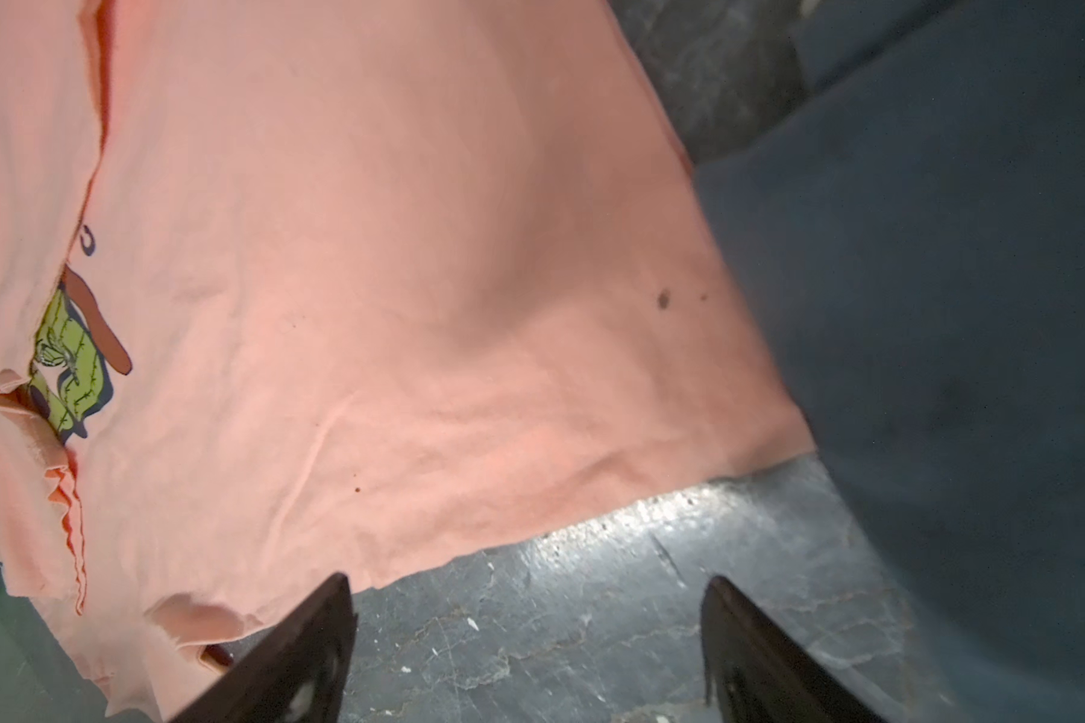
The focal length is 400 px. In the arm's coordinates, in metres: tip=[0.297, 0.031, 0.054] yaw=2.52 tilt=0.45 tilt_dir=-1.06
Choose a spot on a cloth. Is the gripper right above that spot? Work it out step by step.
Cloth: at (399, 337)
Going straight down, the gripper lands at: (578, 489)
Offset right in the image ≈ -0.066 m
Offset up in the image ≈ 0.042 m
Image right, in the arm's axes = (cos(yaw), sin(yaw)) = (cos(2.52), sin(2.52)) = (-0.813, 0.582)
Image up, in the arm's axes = (-sin(yaw), cos(yaw)) = (-0.582, -0.813)
Move = offset right × image right + offset up × image up = -0.066 × (-0.813, 0.582) + 0.042 × (-0.582, -0.813) = (0.029, -0.073) m
Goal = tip + move = (0.297, 0.031) + (0.029, -0.073) = (0.326, -0.042) m
Length of the move = √(0.029² + (-0.073)²) = 0.079 m
Lined up (within 0.02 m)? 0.079 ≥ 0.02, so no
